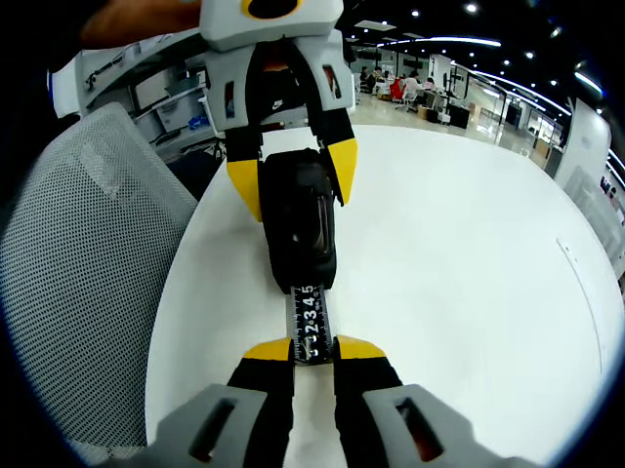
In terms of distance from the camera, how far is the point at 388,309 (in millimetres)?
141

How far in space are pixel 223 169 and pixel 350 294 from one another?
0.984 feet

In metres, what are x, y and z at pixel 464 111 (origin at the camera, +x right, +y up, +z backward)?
(3.365, 2.956, -3.083)

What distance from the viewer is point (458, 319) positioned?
0.128 meters

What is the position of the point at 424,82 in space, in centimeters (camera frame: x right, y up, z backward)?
(255.6, 377.3, -329.6)

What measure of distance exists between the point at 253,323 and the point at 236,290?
3.4 centimetres

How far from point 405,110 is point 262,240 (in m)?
5.134

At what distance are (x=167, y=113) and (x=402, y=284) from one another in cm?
148.2

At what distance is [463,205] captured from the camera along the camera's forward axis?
22.7 cm

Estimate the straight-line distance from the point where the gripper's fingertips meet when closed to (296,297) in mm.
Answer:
31

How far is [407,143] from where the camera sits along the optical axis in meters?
0.373

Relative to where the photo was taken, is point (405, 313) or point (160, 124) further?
point (160, 124)

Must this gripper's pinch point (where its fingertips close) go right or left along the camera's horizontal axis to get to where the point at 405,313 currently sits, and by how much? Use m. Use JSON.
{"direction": "right", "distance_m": 0.063}

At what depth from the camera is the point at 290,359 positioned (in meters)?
0.083

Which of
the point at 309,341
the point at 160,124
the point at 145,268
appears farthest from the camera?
the point at 160,124

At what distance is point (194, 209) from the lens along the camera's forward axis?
25.6 centimetres

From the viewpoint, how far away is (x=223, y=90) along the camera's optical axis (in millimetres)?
95

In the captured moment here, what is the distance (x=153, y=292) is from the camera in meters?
0.171

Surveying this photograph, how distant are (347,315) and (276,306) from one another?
0.171 ft

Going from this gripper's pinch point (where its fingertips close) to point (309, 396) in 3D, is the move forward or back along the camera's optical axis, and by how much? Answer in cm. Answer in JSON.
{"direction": "back", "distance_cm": 2.3}

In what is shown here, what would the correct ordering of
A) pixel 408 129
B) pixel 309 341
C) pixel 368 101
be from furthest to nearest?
pixel 368 101 > pixel 408 129 > pixel 309 341

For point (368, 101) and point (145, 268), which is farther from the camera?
point (368, 101)

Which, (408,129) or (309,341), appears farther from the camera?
(408,129)

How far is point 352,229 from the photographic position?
0.657ft

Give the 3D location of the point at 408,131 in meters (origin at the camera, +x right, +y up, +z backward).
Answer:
(0.239, 0.286, -0.442)

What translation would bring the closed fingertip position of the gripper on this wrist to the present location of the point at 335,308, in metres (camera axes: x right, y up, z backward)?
(0.010, 0.013, -0.019)

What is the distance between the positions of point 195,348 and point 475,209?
0.350 metres
